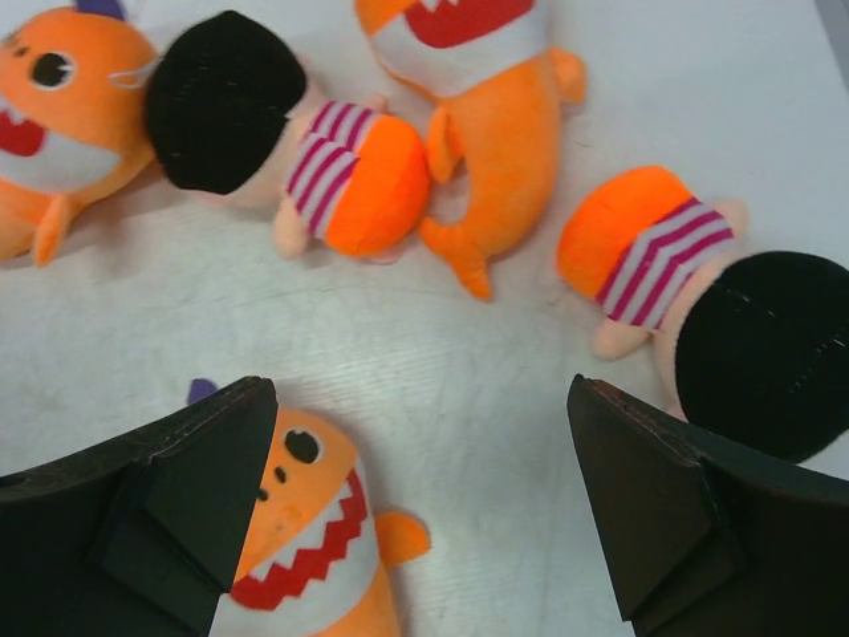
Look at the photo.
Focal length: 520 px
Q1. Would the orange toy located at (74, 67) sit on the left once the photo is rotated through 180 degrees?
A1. no

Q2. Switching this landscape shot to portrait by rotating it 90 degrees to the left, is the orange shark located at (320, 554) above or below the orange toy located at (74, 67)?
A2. above

